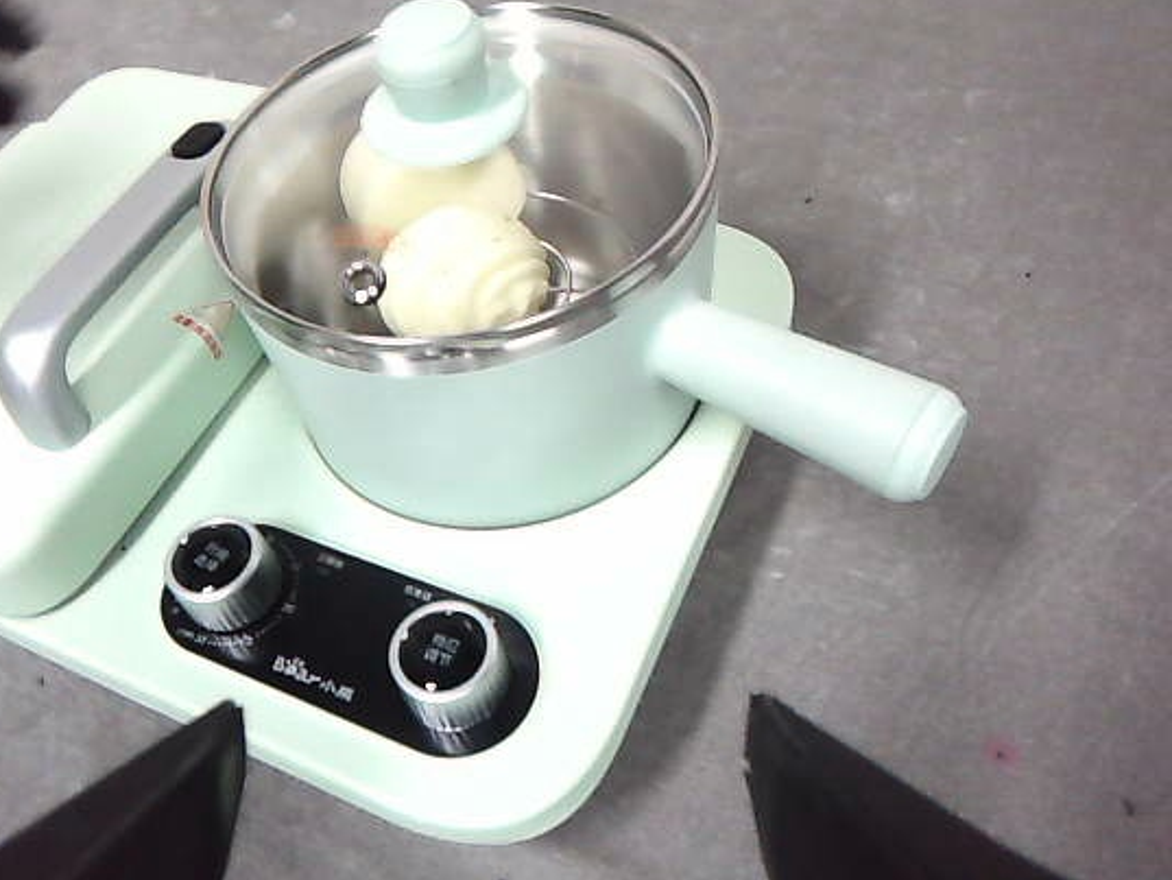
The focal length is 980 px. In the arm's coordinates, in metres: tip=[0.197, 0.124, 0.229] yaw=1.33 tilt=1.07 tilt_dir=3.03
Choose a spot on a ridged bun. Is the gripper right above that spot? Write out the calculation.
Ridged bun: at (461, 276)
Where the gripper would land: below the picture
Gap right in the picture ≈ -0.028 m
Gap up in the picture ≈ 0.195 m
Picture right, in the arm's axes = (cos(yaw), sin(yaw)) = (cos(1.33), sin(1.33)) = (0.238, 0.971)
Picture up, in the arm's axes = (-sin(yaw), cos(yaw)) = (-0.971, 0.238)
Move = gap right · picture right + gap up · picture up = -0.028 · (0.238, 0.971) + 0.195 · (-0.971, 0.238) = (-0.196, 0.019) m
New position = tip + move = (0.197, 0.124) + (-0.196, 0.019) = (0.001, 0.143) m
Distance to move = √((-0.196)² + 0.019²) = 0.197 m
Lined up (within 0.02 m)? 0.197 ≥ 0.02, so no
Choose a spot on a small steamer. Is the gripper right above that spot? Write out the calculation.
Small steamer: at (498, 411)
Where the gripper would land: below the picture
Gap right in the picture ≈ -0.018 m
Gap up in the picture ≈ 0.140 m
Picture right, in the arm's axes = (cos(yaw), sin(yaw)) = (cos(1.33), sin(1.33)) = (0.238, 0.971)
Picture up, in the arm's axes = (-sin(yaw), cos(yaw)) = (-0.971, 0.238)
Move = gap right · picture right + gap up · picture up = -0.018 · (0.238, 0.971) + 0.140 · (-0.971, 0.238) = (-0.140, 0.016) m
New position = tip + move = (0.197, 0.124) + (-0.140, 0.016) = (0.057, 0.140) m
Distance to move = √((-0.140)² + 0.016²) = 0.141 m
Lined up (within 0.02 m)? 0.141 ≥ 0.02, so no
